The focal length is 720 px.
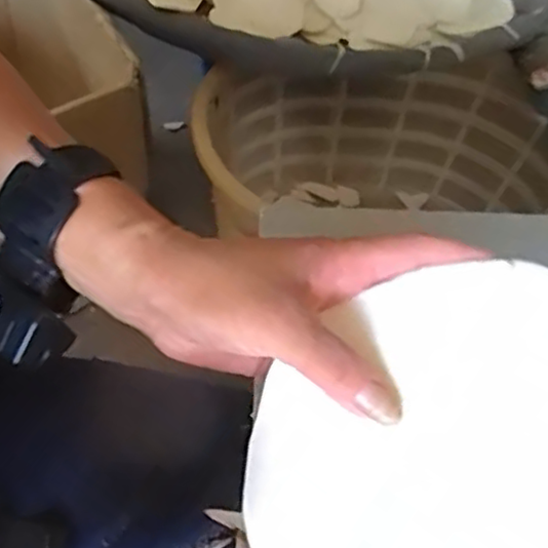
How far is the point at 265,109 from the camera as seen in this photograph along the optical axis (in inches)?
46.52

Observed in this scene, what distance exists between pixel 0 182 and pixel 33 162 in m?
0.019

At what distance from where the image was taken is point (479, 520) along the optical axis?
281 millimetres

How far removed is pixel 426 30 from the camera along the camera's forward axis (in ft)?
3.607

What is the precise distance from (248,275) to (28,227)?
10.6 centimetres

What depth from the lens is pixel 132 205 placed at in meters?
0.308

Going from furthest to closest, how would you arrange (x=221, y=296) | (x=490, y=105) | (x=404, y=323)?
(x=490, y=105) > (x=404, y=323) > (x=221, y=296)

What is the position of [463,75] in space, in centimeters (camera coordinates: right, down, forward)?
(30.2, -32.2, 123.3)

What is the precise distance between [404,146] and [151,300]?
1.070 metres

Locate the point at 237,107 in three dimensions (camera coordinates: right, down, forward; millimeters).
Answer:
(-62, -260, 1138)

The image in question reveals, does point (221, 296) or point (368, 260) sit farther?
point (368, 260)

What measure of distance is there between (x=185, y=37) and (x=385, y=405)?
0.853 meters

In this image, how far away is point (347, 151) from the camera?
1325 mm

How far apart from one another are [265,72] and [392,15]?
0.706ft

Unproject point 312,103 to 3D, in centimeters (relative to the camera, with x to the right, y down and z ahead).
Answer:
(5.8, -28.3, 122.6)

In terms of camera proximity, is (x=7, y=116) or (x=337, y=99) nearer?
(x=7, y=116)

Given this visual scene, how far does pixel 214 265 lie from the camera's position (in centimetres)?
28.7

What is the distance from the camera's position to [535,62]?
1.118m

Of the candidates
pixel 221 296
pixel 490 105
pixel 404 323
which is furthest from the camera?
pixel 490 105

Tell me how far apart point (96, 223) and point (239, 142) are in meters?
0.931

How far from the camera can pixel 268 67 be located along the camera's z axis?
1.082 metres

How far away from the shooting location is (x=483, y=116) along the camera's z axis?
122.9 centimetres
